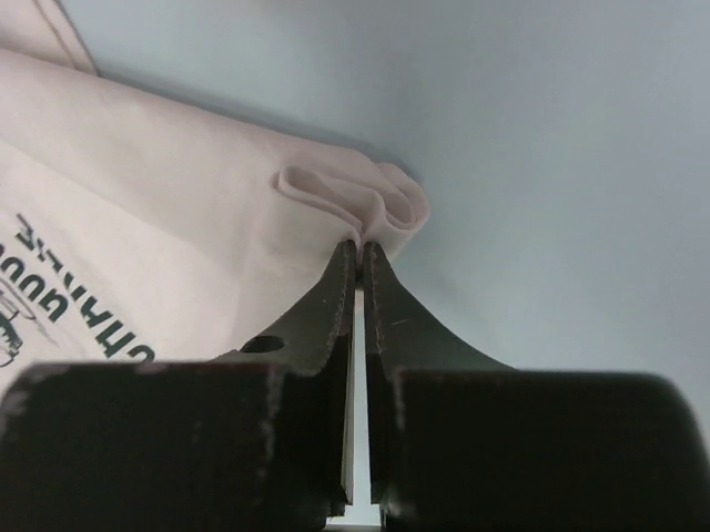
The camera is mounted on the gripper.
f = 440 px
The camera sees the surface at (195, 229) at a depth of 19 cm.
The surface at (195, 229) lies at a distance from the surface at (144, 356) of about 10 cm.
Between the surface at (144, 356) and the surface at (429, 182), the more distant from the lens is the surface at (144, 356).
